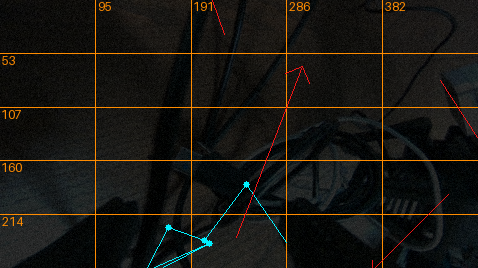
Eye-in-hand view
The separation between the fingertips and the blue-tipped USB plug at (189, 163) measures 3.1 centimeters.
